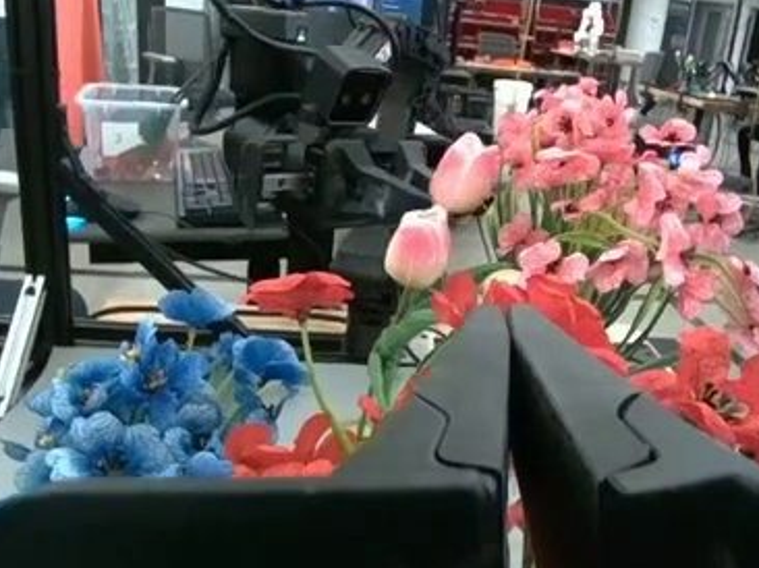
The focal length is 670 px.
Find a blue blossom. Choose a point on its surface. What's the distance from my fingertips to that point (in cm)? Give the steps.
Where the fingertips would meet: pixel (504, 338), depth ≈ 10.9 cm
Blue blossom: pixel (189, 305), depth ≈ 30.4 cm
Forward = object depth - fingertip depth = 30.4 - 10.9 = 19.5 cm
Right of the fingertips ≈ -12.3 cm
Down from the fingertips ≈ 1.8 cm
Total distance = √(forward² + right² + down²) = √(19.5² + (-12.3)² + 1.8²) = 23.1 cm
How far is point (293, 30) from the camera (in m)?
0.496
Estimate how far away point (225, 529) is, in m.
0.035
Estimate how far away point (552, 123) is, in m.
0.432
